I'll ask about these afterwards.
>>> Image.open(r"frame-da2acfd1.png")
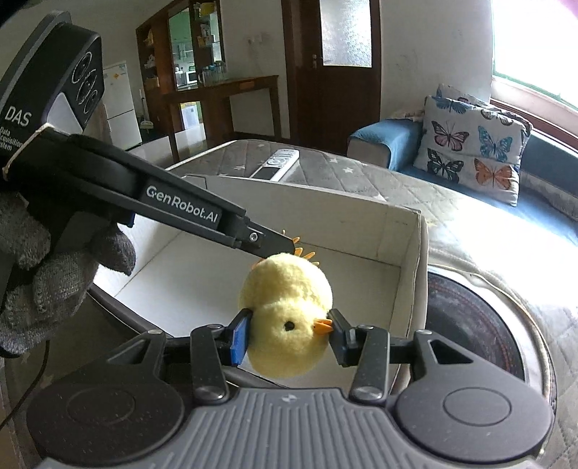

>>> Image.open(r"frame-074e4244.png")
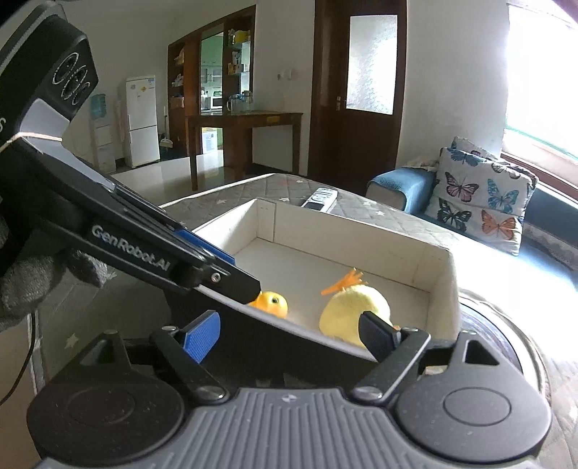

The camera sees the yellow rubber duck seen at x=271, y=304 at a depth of 24.7 centimetres.
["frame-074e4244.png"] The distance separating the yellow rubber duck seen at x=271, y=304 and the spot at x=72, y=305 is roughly 27.9 centimetres.
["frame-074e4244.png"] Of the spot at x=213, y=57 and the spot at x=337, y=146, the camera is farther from the spot at x=213, y=57.
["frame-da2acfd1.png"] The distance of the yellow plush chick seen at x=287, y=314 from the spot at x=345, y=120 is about 219.9 centimetres.
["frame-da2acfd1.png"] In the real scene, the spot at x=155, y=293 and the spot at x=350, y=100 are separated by 211.0 centimetres, point to point.
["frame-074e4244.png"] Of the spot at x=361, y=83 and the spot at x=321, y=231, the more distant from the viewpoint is the spot at x=361, y=83.
